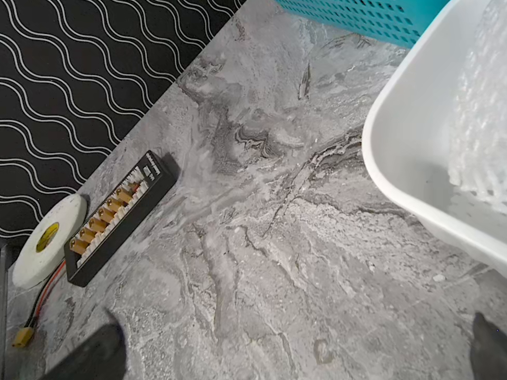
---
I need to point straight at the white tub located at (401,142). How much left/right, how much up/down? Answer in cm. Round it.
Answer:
Right 5 cm, up 0 cm
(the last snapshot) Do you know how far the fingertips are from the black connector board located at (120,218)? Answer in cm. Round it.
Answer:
About 34 cm
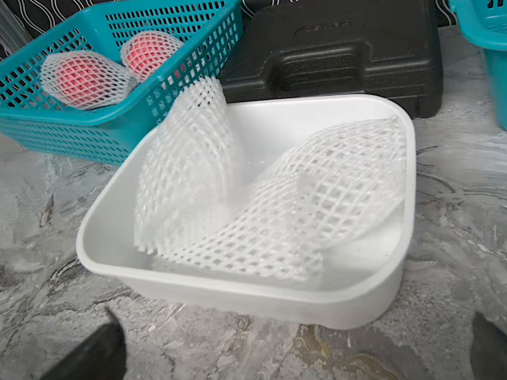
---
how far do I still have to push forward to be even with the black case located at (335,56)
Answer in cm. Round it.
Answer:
About 30 cm
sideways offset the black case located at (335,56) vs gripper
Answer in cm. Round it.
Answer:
Right 3 cm
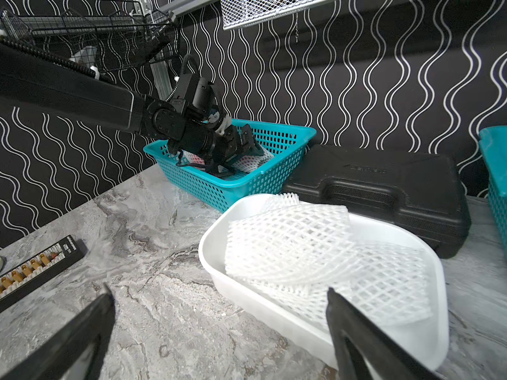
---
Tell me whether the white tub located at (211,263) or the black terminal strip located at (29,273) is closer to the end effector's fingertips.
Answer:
The white tub
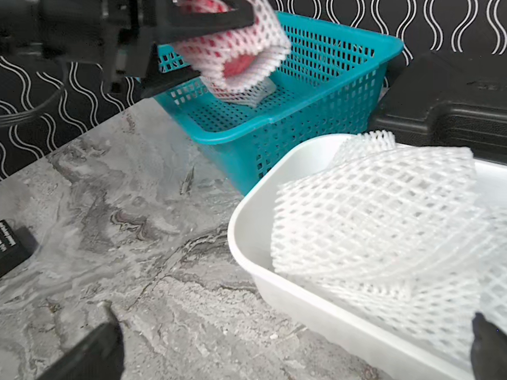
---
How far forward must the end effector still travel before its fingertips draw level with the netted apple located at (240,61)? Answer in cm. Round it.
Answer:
About 24 cm
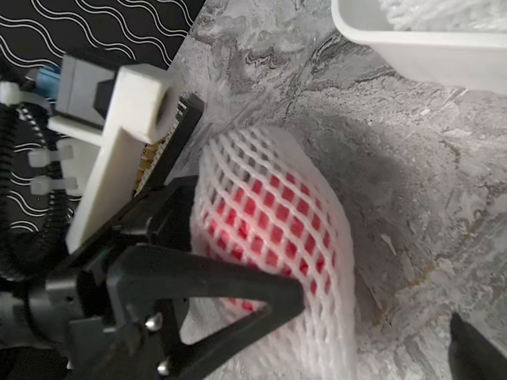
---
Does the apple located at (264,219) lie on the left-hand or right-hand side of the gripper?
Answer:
Left
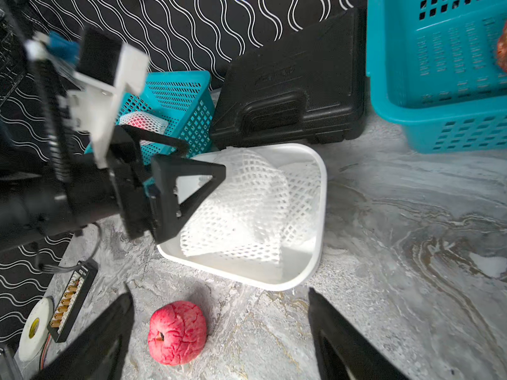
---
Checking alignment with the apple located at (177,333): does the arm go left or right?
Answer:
Left
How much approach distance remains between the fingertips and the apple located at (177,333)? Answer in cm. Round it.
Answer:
About 9 cm
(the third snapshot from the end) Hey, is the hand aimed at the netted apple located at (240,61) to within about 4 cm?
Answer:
No
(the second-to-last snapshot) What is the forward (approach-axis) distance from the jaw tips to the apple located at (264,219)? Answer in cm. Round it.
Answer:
About 7 cm
